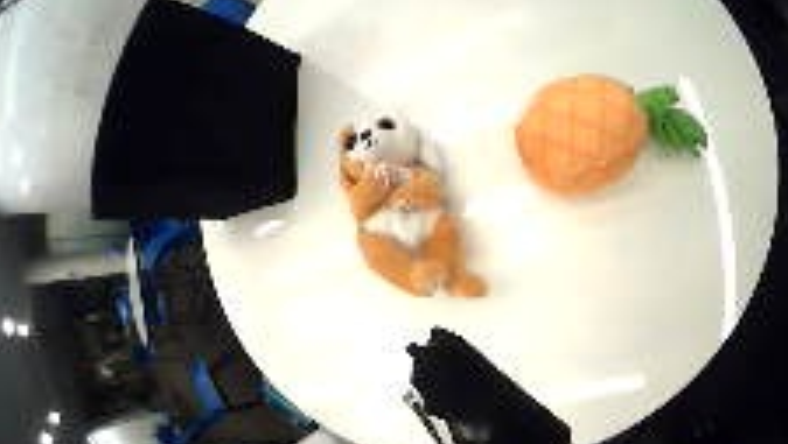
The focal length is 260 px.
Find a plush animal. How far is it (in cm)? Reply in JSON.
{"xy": [408, 235], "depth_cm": 23.2}
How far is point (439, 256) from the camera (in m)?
0.228
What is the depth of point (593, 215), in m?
0.200
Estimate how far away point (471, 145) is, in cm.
25.1
